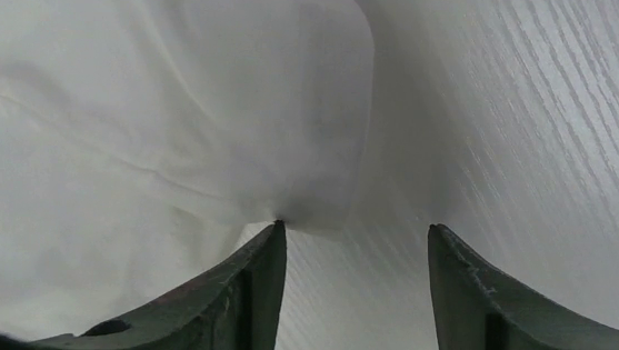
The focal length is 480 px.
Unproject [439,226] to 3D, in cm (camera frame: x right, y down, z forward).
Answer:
(3.8, 1.5, 13.7)

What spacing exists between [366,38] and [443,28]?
0.023 metres

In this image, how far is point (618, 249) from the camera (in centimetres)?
13.7

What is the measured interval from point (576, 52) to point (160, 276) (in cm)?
15.6

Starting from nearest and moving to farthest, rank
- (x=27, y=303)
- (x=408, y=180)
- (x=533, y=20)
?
(x=533, y=20), (x=408, y=180), (x=27, y=303)

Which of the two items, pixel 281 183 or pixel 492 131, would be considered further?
pixel 281 183

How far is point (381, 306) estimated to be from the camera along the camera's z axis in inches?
6.40

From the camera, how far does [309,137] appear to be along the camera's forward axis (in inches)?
5.95

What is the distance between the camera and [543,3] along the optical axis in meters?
0.125

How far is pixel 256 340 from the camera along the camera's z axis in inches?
4.12

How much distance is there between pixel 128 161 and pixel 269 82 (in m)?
0.059

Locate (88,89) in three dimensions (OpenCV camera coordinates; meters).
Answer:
(-0.072, -0.028, 0.168)

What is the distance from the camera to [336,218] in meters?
0.157

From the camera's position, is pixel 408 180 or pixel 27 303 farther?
pixel 27 303

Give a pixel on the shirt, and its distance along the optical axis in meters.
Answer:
(65, 97), 0.171 meters

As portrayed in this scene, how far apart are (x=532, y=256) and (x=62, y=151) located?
0.532 ft

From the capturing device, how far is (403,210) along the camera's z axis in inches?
5.96

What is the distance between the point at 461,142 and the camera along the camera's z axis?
0.462ft
